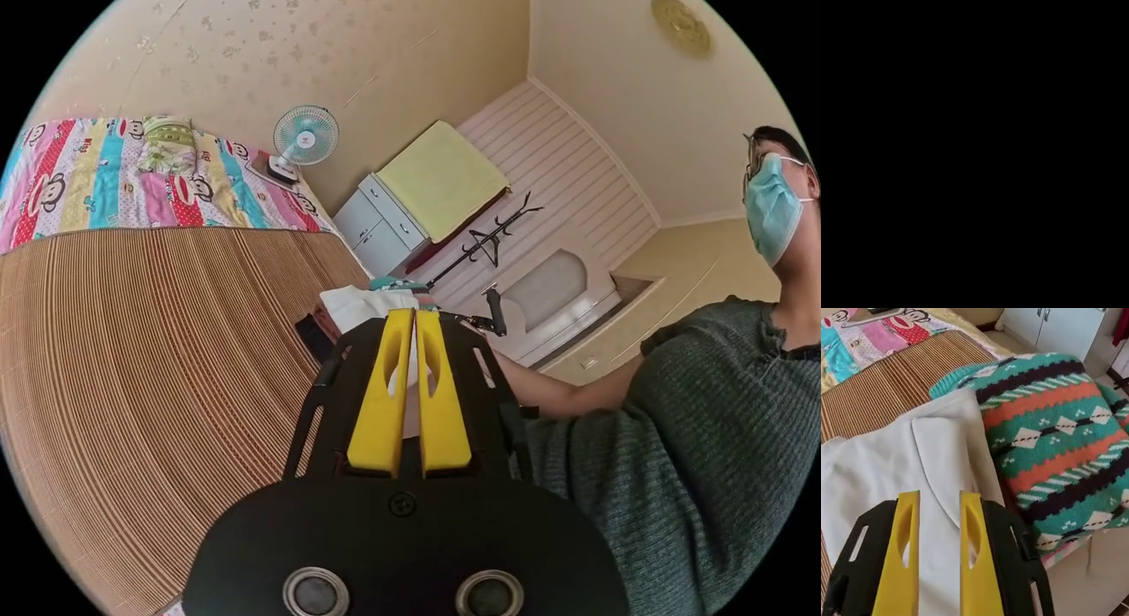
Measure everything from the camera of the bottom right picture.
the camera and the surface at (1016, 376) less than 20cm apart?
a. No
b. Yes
a. No
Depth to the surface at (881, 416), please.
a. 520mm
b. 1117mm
a. 520mm
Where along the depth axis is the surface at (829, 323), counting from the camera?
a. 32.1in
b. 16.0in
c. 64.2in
a. 32.1in
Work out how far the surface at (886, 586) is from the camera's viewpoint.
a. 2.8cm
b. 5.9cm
b. 5.9cm
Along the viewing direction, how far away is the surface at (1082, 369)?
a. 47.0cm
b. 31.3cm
b. 31.3cm
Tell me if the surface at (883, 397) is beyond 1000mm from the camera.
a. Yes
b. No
b. No
